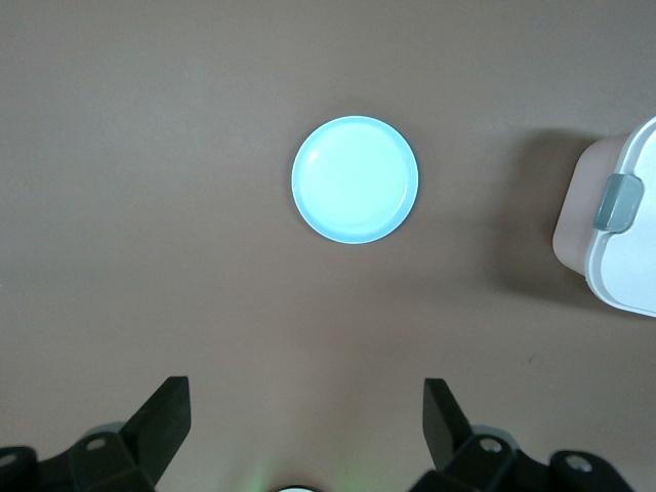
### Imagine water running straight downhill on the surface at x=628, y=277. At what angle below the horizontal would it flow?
Roughly 1°.

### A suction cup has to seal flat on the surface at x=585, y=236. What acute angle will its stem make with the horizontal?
Roughly 16°.

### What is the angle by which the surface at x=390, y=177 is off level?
Roughly 4°.

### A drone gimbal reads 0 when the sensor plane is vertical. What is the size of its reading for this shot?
Roughly 79°.

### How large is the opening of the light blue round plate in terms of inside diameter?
Roughly 7 in.

